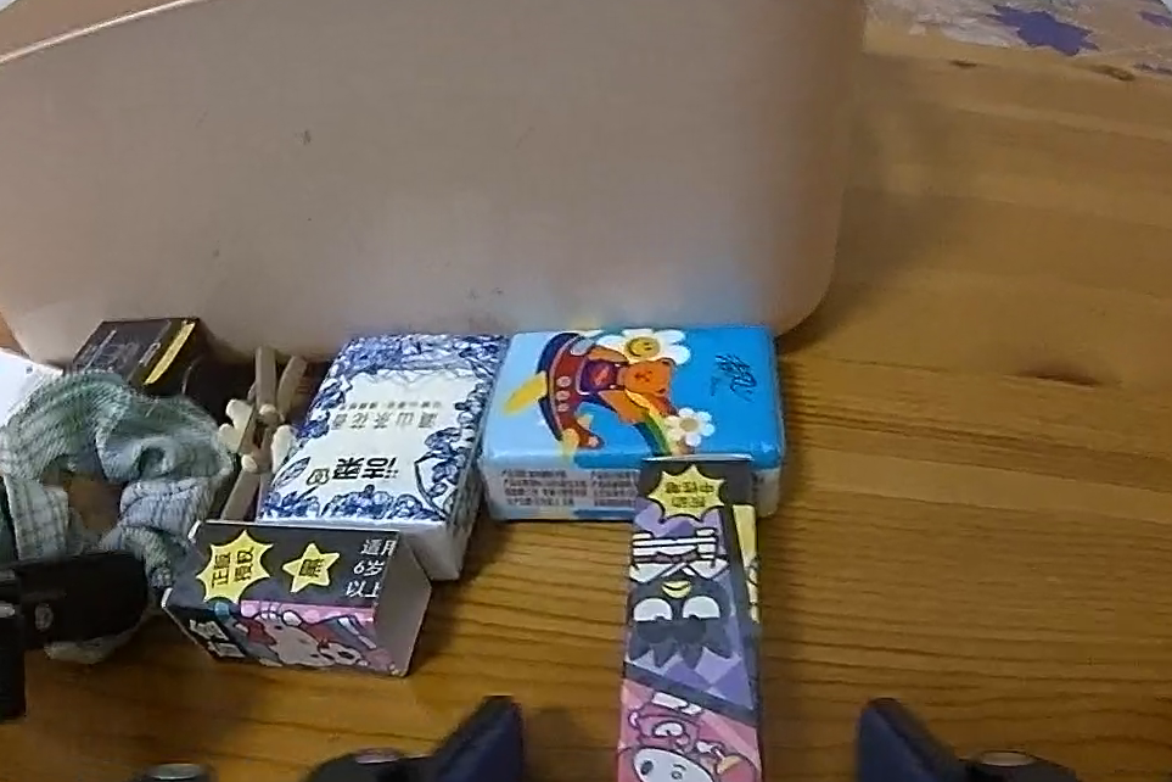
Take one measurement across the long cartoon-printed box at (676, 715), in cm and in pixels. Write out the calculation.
True size: about 2.3 cm
Opposite edges: (619, 714), (760, 718)
Size in pixels = sqrt((760 - 619)^2 + (718 - 714)^2) = 141 px
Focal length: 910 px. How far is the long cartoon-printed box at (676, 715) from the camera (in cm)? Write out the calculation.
Depth = focal length * true size / size in pixels = 910 * 2.3 / 141 = 14.8 cm
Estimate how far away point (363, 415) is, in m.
0.20
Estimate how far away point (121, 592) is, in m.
0.17
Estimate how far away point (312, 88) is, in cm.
16.6
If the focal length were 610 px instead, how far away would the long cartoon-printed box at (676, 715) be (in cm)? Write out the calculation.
Depth = focal length * true size / size in pixels = 610 * 2.3 / 141 = 10.0 cm
